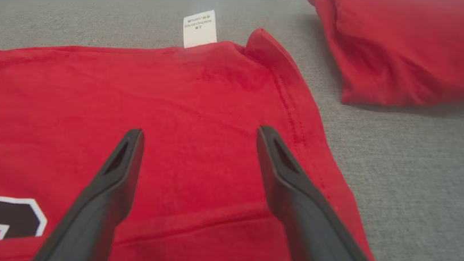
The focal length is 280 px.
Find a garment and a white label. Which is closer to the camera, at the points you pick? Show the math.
Garment: at (18, 117), depth ≈ 17.2 cm
White label: at (200, 23), depth ≈ 21.6 cm
Depths: 17.2 < 21.6
Closer: garment
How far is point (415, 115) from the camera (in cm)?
17.6
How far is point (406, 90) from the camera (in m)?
0.17
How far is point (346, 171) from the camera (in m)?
0.15
